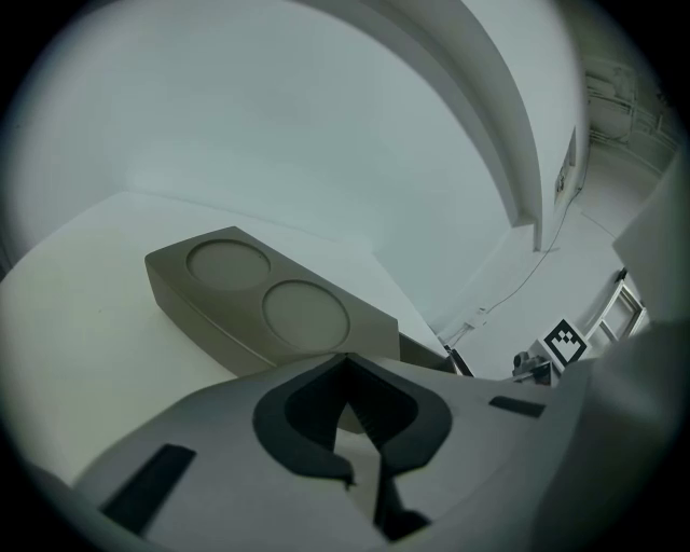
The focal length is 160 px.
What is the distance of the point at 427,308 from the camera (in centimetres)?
104.4

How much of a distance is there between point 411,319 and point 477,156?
0.667 metres

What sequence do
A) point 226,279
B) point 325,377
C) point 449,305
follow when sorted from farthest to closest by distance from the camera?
1. point 449,305
2. point 226,279
3. point 325,377

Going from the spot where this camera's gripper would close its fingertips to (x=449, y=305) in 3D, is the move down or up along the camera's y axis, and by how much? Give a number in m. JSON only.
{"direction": "down", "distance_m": 0.184}

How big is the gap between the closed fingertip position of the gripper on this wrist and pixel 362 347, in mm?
28

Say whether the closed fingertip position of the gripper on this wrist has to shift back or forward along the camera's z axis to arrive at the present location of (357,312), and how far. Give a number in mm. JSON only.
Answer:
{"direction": "forward", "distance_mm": 49}

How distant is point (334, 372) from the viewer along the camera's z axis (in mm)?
87

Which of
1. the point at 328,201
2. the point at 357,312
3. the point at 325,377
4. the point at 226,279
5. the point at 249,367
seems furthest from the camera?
the point at 328,201

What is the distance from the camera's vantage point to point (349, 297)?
0.172 m

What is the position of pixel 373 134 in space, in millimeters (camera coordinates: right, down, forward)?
(75, -359, 334)

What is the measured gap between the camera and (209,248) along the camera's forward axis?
137mm

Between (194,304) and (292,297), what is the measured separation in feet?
0.274

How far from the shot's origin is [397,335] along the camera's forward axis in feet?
0.514

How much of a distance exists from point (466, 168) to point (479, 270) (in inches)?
32.04

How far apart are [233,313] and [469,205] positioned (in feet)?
2.817

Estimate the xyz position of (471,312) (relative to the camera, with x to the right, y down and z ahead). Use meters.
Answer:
(1.145, 0.332, 1.225)

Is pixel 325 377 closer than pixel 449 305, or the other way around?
pixel 325 377

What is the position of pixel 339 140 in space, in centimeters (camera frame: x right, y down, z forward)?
(-1.2, -32.5, 32.7)

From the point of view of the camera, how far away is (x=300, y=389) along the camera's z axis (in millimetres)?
64

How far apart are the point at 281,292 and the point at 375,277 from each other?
320 mm

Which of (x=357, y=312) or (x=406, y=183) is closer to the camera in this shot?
(x=357, y=312)

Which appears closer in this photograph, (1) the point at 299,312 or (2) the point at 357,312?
(1) the point at 299,312

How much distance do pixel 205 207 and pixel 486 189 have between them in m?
1.032

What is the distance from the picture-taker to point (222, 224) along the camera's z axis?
280 millimetres

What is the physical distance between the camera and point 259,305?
12.4 cm

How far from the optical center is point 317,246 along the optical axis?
40.2 cm

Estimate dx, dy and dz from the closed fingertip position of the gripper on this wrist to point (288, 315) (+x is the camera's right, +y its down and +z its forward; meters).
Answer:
(-0.055, -0.020, 0.020)
